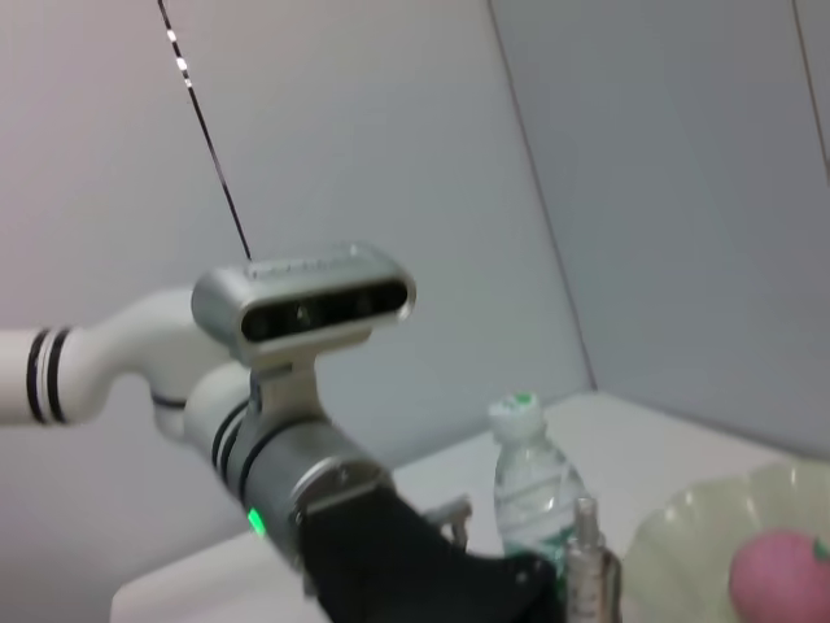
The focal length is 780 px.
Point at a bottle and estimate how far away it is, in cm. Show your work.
Pixel: (537, 489)
Edges: (494, 499), (586, 493)
Span in the image = √((586 - 494)² + (499 - 493)²) = 92 px
True span ≈ 5.4 cm
Depth = focal length × true span / span in the image = 780 × 5.4 / 92 = 45.8 cm
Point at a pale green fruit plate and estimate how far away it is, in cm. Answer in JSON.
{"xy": [684, 545], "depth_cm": 52.7}
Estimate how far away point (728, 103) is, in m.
0.62
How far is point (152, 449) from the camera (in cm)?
83.5
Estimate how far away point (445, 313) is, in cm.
91.8
